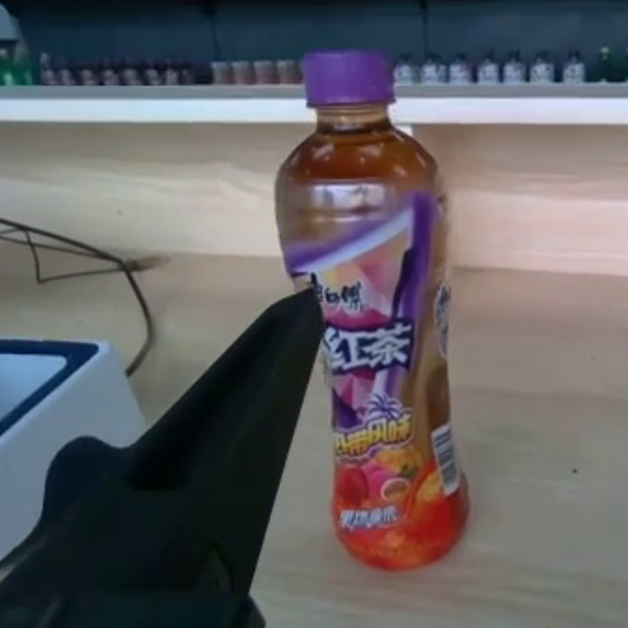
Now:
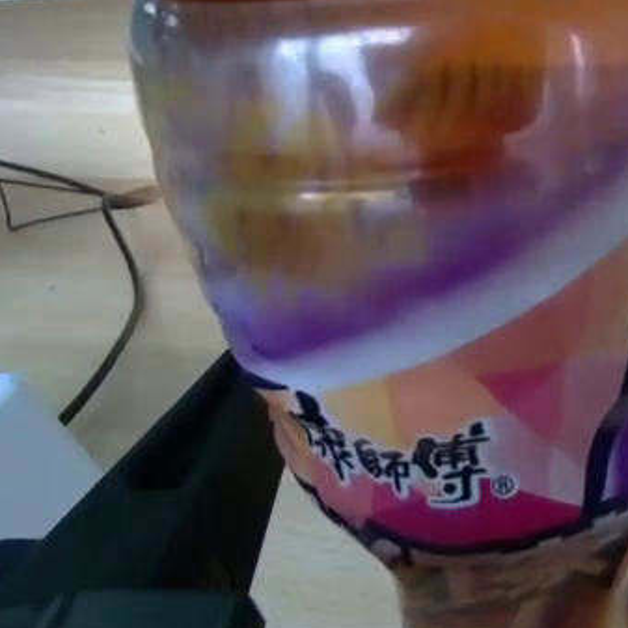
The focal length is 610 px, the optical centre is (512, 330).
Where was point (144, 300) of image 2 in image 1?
[156, 330]
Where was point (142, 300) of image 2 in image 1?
[154, 330]
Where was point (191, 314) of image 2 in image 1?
[192, 340]
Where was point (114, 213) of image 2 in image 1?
[131, 272]
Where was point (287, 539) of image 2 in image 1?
hidden
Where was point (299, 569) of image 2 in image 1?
hidden
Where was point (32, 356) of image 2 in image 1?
hidden
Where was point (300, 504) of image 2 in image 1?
hidden
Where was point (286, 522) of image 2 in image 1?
hidden
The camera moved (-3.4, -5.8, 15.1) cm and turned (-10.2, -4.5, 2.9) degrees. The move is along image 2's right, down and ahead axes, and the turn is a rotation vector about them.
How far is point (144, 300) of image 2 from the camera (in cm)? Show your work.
Match in image 1: (156, 330)
Lens distortion: small
Without the rotation = (156, 330) rotated by (10.2, 4.5, -2.9) degrees = (211, 239)
Parallax in x = 211 - 144 = 67 px
Pixels from centre = 211 - 512 = -301 px
Depth = (focal length * move right - pixels from centre * move ahead) / parallax = (610 * (-3.4) - (-301) * 15.1) / 67 = (-2074 - (-4545.1)) / 67 = 2471.1 / 67 = 36.9 cm
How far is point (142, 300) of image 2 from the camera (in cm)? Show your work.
Match in image 1: (154, 330)
Lens distortion: small
Without the rotation = (154, 330) rotated by (10.2, 4.5, -2.9) degrees = (209, 239)
Parallax in x = 209 - 142 = 67 px
Pixels from centre = 209 - 512 = -303 px
Depth = (focal length * move right - pixels from centre * move ahead) / parallax = (610 * (-3.4) - (-303) * 15.1) / 67 = (-2074 - (-4575.3)) / 67 = 2501.3 / 67 = 37.3 cm
